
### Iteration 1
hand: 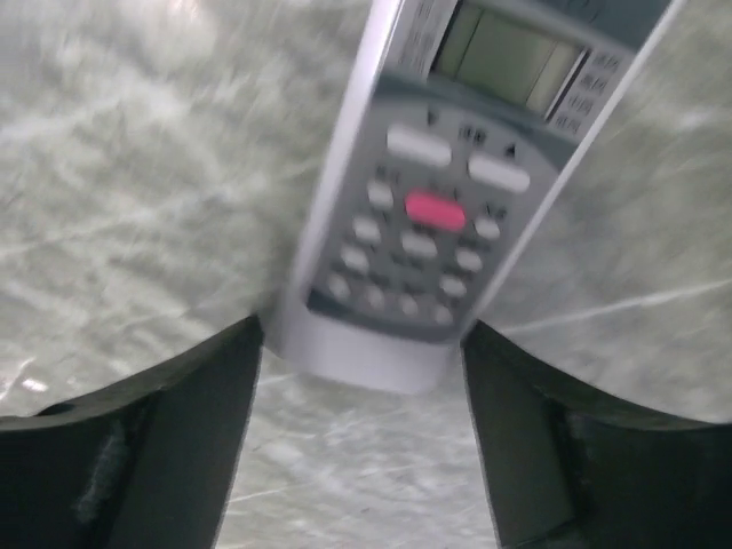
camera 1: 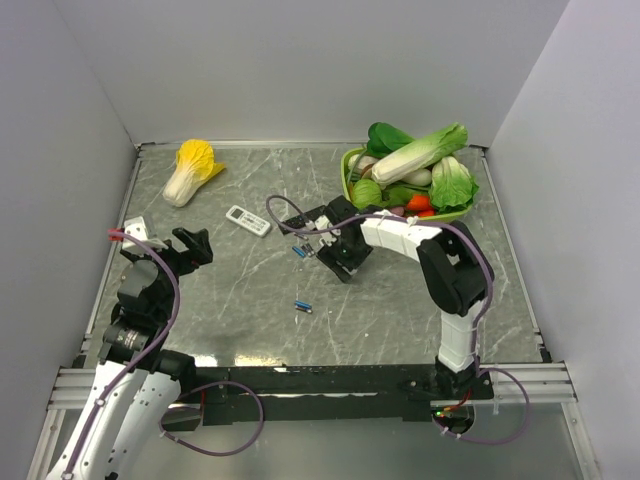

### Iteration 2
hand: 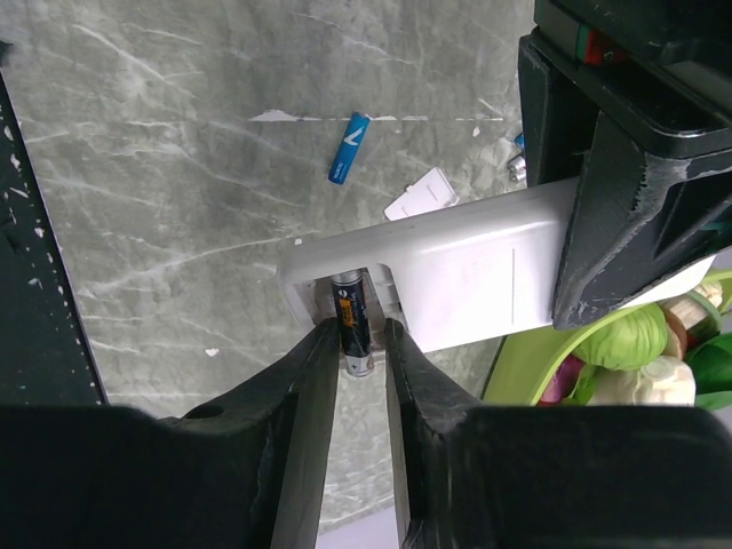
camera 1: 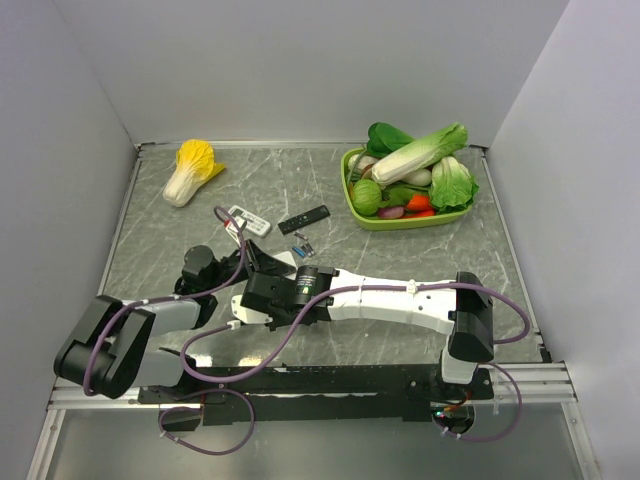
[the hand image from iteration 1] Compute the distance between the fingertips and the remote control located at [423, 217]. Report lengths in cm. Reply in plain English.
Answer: Distance from the fingertips to the remote control located at [423, 217]: 5.7 cm.
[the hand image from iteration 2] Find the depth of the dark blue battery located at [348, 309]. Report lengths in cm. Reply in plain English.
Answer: From the lens, the dark blue battery located at [348, 309] is about 13.8 cm away.
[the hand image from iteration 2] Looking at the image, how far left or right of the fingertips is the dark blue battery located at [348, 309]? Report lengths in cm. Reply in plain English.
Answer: The lateral offset of the dark blue battery located at [348, 309] from the gripper fingertips is 0.3 cm left.
